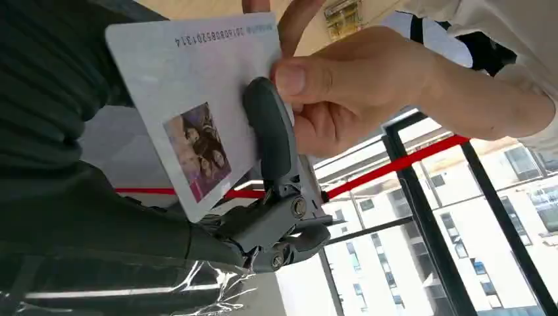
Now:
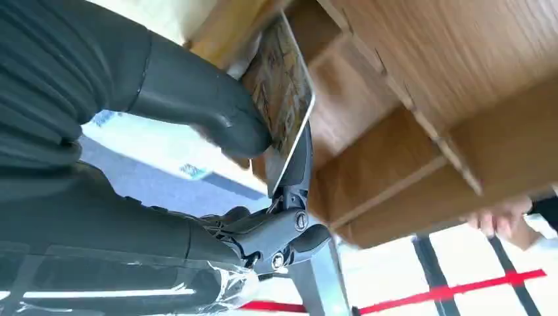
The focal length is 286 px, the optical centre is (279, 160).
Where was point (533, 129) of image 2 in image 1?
out of view
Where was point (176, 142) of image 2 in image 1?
out of view
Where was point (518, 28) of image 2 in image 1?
out of view
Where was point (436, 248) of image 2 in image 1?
[404, 141]
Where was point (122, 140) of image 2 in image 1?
out of view
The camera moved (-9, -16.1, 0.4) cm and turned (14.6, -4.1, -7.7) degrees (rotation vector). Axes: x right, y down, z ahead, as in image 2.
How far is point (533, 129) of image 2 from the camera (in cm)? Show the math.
Match in image 1: out of view, so can't triangulate
Depth ≈ 16.7 cm
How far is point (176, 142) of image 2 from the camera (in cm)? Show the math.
Match in image 1: out of view, so can't triangulate
Depth ≈ 24.7 cm
